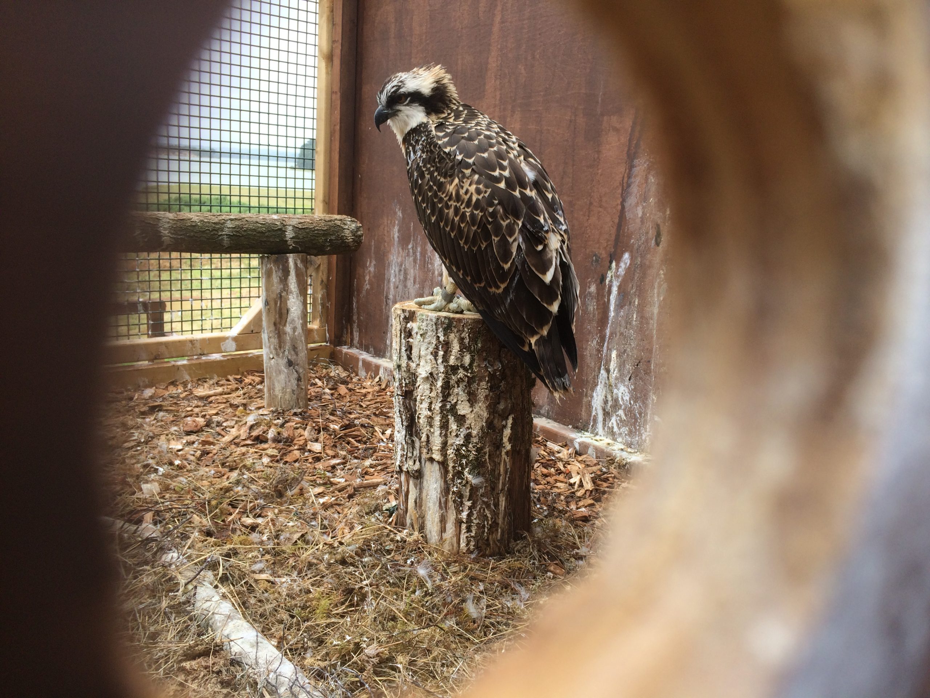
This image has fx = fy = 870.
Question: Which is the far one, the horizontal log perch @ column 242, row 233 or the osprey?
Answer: The horizontal log perch.

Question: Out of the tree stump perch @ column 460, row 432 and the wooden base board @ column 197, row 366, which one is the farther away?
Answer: The wooden base board.

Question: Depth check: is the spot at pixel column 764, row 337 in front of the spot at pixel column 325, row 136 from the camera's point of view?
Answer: Yes.

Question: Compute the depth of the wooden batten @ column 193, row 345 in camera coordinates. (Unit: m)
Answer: Around 2.23m.

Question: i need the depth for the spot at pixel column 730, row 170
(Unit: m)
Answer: Around 0.76m.

